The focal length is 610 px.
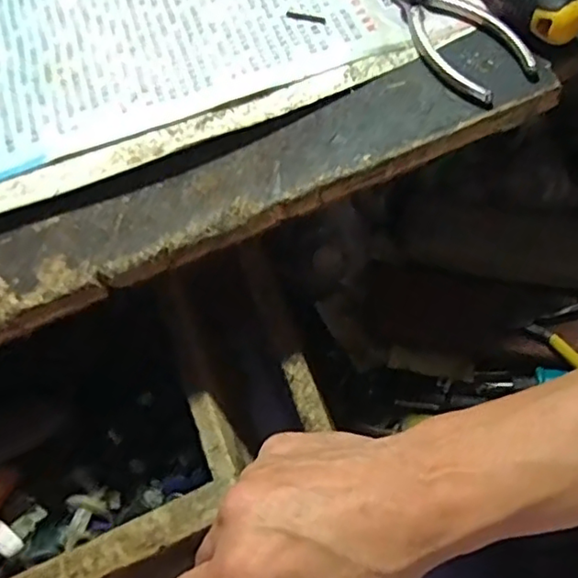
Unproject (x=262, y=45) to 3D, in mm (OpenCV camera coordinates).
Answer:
(-12, -135, 338)

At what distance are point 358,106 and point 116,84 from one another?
0.426 feet

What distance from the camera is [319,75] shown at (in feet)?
1.053

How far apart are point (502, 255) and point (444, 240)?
1.74 inches

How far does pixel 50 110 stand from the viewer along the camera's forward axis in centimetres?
33.7

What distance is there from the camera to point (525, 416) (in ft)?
0.896

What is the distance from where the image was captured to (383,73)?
32.0cm

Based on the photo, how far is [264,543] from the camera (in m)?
0.263

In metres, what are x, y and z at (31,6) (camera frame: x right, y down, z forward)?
(-0.147, -0.167, 0.380)

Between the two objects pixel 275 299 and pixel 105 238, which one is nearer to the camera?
pixel 105 238

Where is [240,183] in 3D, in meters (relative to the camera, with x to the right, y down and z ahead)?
(-0.021, -0.052, 0.303)

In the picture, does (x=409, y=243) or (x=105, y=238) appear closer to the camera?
(x=105, y=238)

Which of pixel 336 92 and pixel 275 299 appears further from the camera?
pixel 275 299

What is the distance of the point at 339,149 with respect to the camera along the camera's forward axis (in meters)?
0.306

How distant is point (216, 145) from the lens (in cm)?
31.6

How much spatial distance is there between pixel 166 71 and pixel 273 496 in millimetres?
226

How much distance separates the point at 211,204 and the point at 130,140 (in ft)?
0.189

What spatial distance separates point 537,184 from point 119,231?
312 mm

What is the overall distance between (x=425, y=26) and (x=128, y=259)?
204mm

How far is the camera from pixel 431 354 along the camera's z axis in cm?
42.3

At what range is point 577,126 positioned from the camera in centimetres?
44.7
